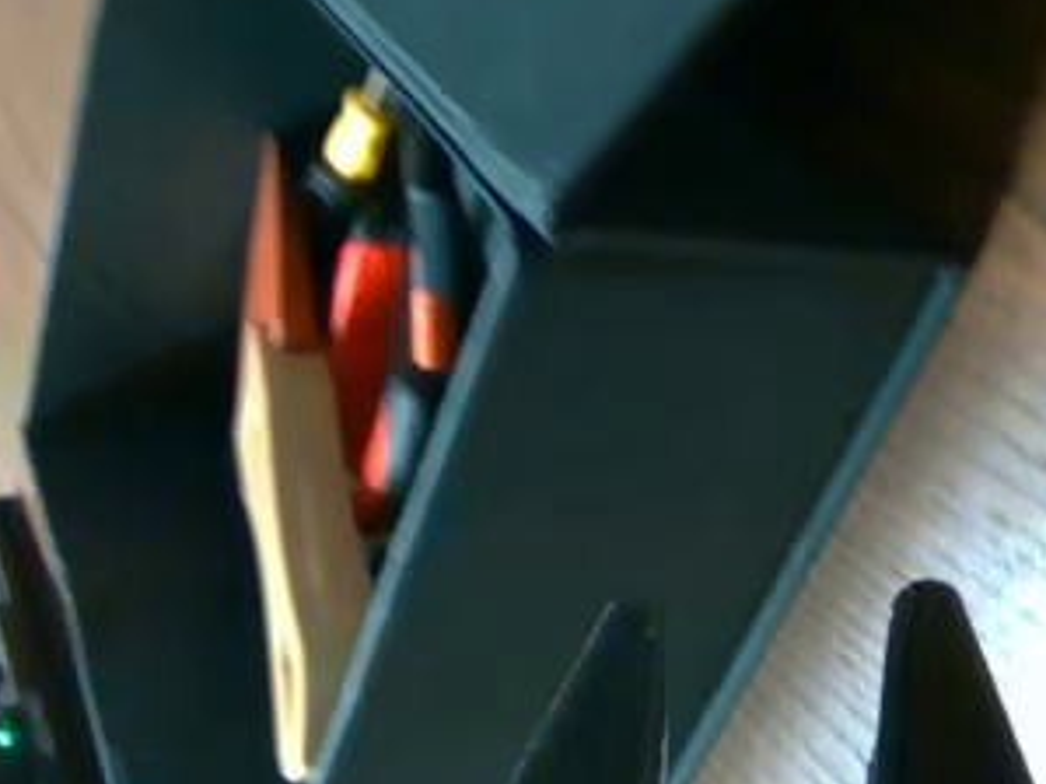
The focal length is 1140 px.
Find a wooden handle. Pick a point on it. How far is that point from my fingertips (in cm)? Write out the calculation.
Where the fingertips would meet: at (651, 688), depth ≈ 9.5 cm
Wooden handle: at (295, 481), depth ≈ 23.8 cm
Forward = object depth − fingertip depth = 23.8 − 9.5 = 14.3 cm
Right of the fingertips ≈ -7.5 cm
Down from the fingertips ≈ 0.9 cm
Distance = √(forward² + right² + down²) = √(14.3² + (-7.5)² + 0.9²) = 16.2 cm
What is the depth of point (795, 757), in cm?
19.8
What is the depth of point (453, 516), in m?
0.14
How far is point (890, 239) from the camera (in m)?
0.17
